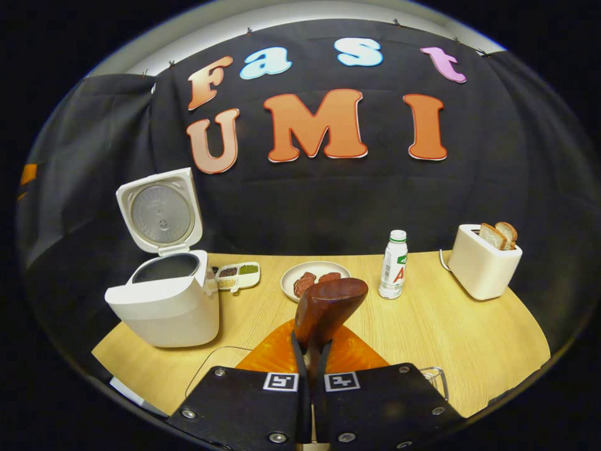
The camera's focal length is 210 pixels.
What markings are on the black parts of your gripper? There are square black-and-white fiducial markers on them.
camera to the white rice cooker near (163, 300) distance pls 9.7 inches
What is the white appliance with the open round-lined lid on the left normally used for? Cooking rice
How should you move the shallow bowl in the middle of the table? Grip it by the rim and keep it level so the food in it doesn't slide out.
